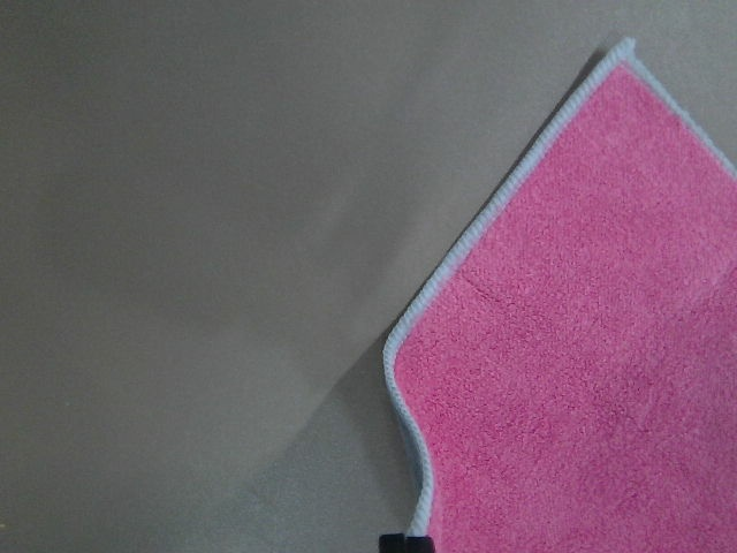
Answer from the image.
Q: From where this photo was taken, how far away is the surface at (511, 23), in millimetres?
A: Roughly 205 millimetres.
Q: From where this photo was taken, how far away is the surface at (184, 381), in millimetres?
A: Roughly 202 millimetres.
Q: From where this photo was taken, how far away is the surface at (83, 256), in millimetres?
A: Roughly 188 millimetres.
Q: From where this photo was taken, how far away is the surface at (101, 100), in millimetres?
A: Roughly 181 millimetres.
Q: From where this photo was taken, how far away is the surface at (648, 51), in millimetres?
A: Roughly 218 millimetres.
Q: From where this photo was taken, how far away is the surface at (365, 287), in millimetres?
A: Roughly 210 millimetres.
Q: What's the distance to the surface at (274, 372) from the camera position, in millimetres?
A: Roughly 208 millimetres.
